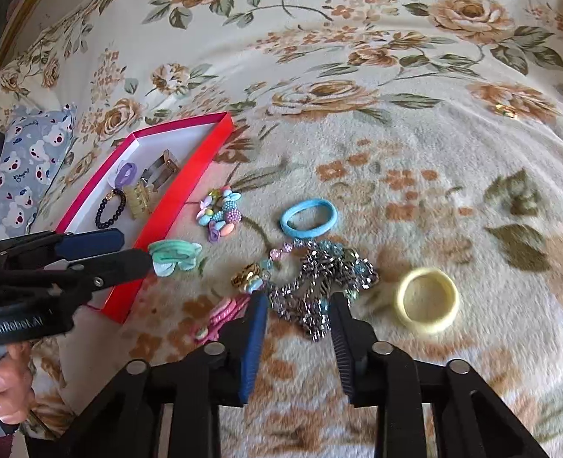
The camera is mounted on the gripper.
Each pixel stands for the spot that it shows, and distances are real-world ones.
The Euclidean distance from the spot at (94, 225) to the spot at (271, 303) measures 12 inches.
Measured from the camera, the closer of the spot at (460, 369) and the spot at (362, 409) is the spot at (460, 369).
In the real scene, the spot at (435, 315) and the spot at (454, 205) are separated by 3 inches, point to point.
